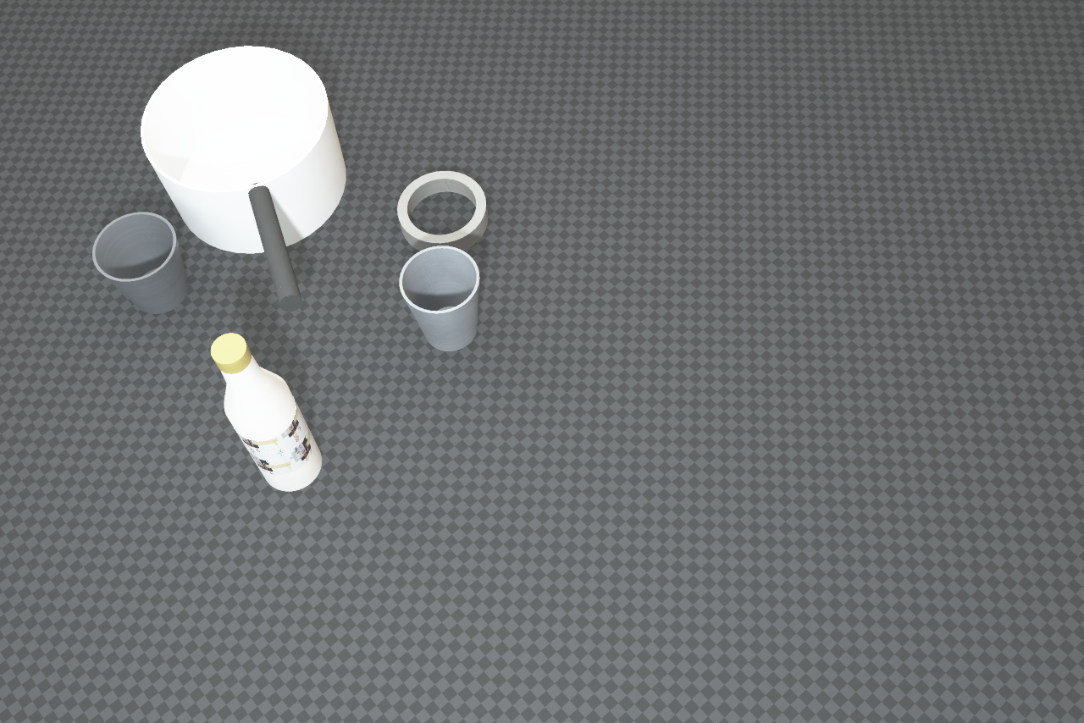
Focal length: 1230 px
The pot at (243, 144): less than 0.6 m from camera? Yes or no? No.
The spot at (63, 292): less than 2 m from camera? Yes or no? Yes.
The bottle at (266, 417): less than 2 m from camera? Yes or no? Yes.
The cup at (141, 256): less than 0.68 m from camera? Yes or no? No.
The spot at (137, 275): less than 3 m from camera? Yes or no? Yes.
The spot at (210, 108): less than 3 m from camera? Yes or no? Yes.
How far off is the bottle at (266, 417) from the cup at (141, 256)? Roughly 0.35 m.
